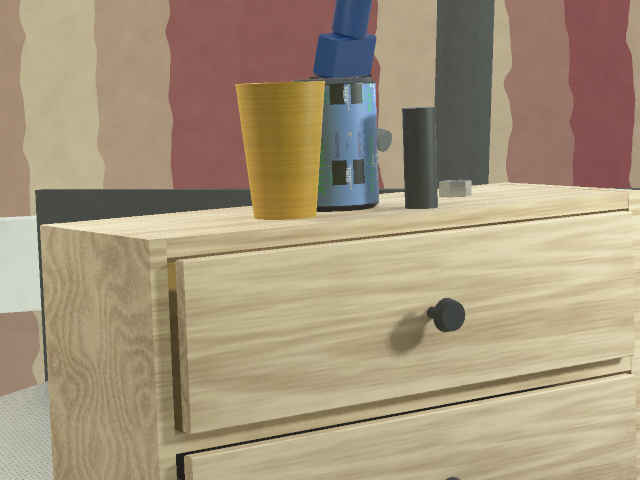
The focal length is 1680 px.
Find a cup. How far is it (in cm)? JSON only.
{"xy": [282, 146], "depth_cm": 132.6}
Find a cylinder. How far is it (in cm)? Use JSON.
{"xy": [420, 157], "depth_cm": 138.6}
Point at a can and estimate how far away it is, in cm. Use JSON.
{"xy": [348, 145], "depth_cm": 138.7}
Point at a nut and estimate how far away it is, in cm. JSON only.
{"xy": [455, 188], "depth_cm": 149.7}
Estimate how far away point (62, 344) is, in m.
1.348
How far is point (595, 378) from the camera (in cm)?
154.5
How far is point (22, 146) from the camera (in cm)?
388.3
